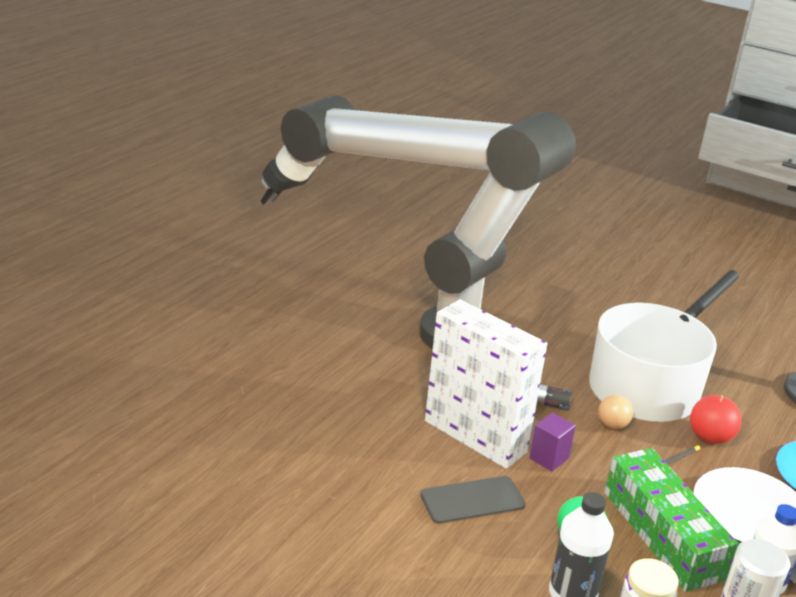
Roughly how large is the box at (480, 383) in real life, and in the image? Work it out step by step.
Actual size ≈ 17.8 cm
Opposite edges: (430, 374), (537, 394)
Size in the image = √((537 - 430)² + (394 - 374)²) = 109 px
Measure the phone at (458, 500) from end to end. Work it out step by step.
Actual size ≈ 14.6 cm
Opposite edges: (426, 506), (518, 492)
Size in the image = √((518 - 426)² + (506 - 492)²) = 93 px
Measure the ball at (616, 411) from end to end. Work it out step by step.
Actual size ≈ 5.5 cm
Opposite edges: (598, 411), (632, 411)
Size in the image = 632 - 598 = 34 px
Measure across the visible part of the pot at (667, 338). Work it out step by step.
Actual size ≈ 20.3 cm
Opposite edges: (600, 317), (714, 353)
Size in the image = √((714 - 600)² + (353 - 317)²) = 120 px
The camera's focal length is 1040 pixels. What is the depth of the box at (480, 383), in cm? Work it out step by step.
Distance from the camera = focal length · actual size / size in the image = 1040 · 17.8 / 109 = 169.8 cm
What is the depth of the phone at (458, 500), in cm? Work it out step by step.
Distance from the camera = focal length · actual size / size in the image = 1040 · 14.6 / 93 = 163.3 cm
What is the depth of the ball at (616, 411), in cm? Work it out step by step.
Distance from the camera = focal length · actual size / size in the image = 1040 · 5.5 / 34 = 168.2 cm
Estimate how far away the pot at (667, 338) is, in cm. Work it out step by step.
Distance from the camera = focal length · actual size / size in the image = 1040 · 20.3 / 120 = 175.9 cm
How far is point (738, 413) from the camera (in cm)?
169.5
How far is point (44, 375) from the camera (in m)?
1.744
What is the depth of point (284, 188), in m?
2.045
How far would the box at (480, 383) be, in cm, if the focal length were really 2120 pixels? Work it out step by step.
Distance from the camera = focal length · actual size / size in the image = 2120 · 17.8 / 109 = 346.2 cm
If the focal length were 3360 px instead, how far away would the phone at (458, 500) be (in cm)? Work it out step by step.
Distance from the camera = focal length · actual size / size in the image = 3360 · 14.6 / 93 = 527.5 cm
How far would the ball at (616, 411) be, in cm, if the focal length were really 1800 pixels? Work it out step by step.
Distance from the camera = focal length · actual size / size in the image = 1800 · 5.5 / 34 = 291.2 cm
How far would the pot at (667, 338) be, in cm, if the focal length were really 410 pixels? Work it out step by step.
Distance from the camera = focal length · actual size / size in the image = 410 · 20.3 / 120 = 69.4 cm
